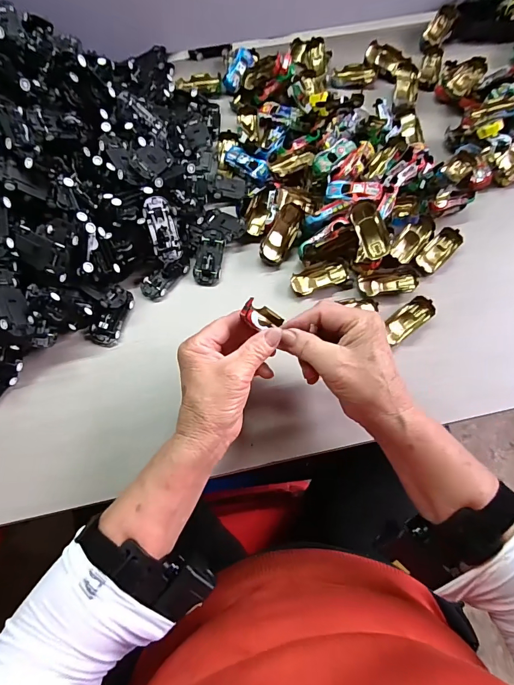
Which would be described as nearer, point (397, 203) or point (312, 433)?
point (312, 433)

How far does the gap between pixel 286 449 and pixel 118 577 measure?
18.3 centimetres

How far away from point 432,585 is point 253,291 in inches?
12.95

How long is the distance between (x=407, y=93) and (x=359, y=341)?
426 millimetres

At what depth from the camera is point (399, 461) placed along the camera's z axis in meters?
0.303

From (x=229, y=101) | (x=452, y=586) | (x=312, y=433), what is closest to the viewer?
(x=452, y=586)

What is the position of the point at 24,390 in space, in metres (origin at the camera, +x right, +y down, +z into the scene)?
(-0.243, 0.051, 0.385)

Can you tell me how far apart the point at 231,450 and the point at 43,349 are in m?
0.228

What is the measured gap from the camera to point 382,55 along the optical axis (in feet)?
1.851

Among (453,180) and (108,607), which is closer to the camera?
(108,607)

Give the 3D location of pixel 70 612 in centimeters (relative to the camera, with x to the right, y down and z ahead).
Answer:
(-12.8, 18.5, 24.4)

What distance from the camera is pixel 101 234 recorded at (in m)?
0.392

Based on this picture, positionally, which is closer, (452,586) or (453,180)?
(452,586)

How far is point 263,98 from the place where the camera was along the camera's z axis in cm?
52.9

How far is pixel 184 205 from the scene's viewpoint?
418 mm

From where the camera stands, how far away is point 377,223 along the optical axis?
42.1 cm

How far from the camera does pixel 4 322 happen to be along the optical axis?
341 mm

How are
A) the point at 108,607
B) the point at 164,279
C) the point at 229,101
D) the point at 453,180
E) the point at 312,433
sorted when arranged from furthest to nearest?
the point at 229,101
the point at 453,180
the point at 164,279
the point at 312,433
the point at 108,607

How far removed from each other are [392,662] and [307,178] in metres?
0.473

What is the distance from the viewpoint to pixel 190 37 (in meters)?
1.304

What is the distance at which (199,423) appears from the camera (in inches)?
11.20

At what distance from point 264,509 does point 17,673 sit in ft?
1.273

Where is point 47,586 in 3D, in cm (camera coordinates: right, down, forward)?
(-15.1, 17.6, 25.7)
